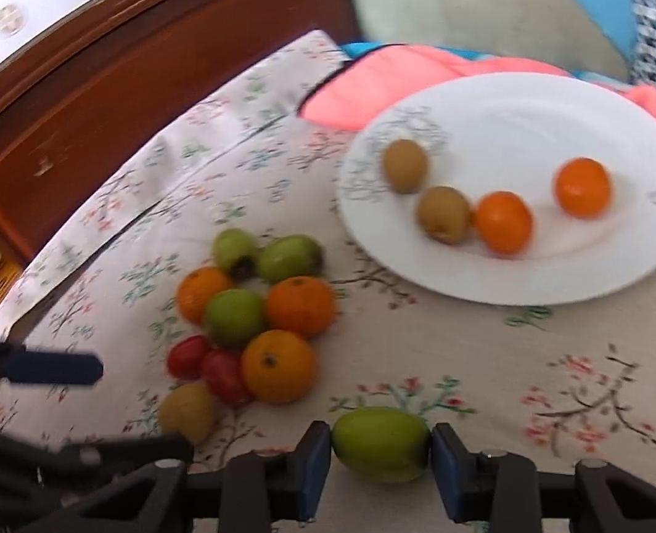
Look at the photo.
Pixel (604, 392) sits 15 cm from the camera.
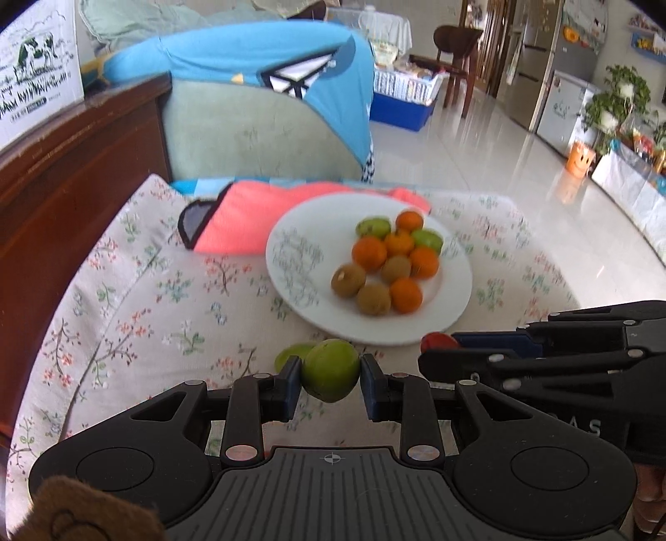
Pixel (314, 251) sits 31 cm from the camera.
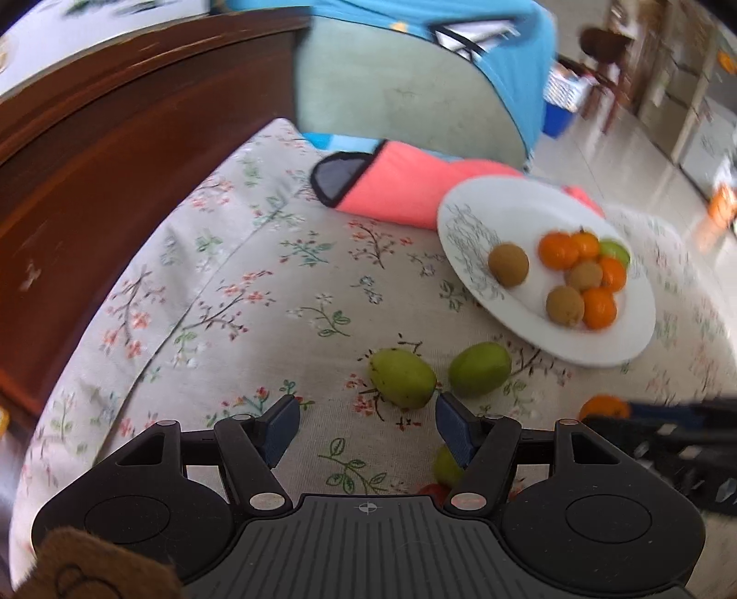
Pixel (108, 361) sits 16 cm from the camera.
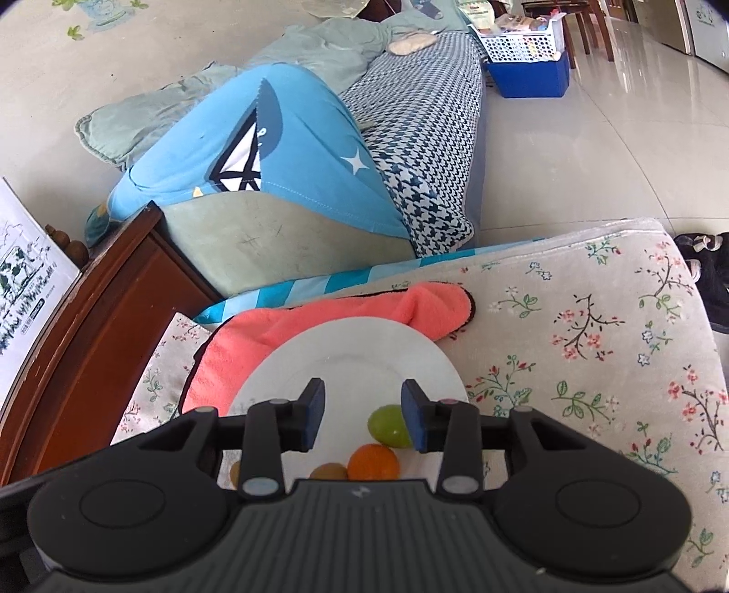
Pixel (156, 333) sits 41 cm from the camera.
